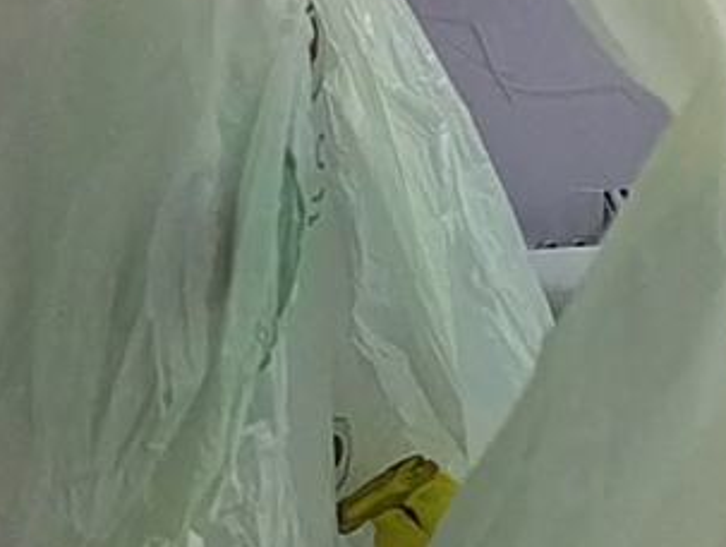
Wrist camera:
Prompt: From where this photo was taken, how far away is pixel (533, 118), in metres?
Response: 0.770 m

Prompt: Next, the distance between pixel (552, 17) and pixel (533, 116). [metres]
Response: 0.099 m

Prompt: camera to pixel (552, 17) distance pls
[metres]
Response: 0.722 m

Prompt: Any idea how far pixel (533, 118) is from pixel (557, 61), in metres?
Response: 0.062 m

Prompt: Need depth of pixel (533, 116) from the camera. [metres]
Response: 0.771 m

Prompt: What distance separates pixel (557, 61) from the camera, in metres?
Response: 0.741 m

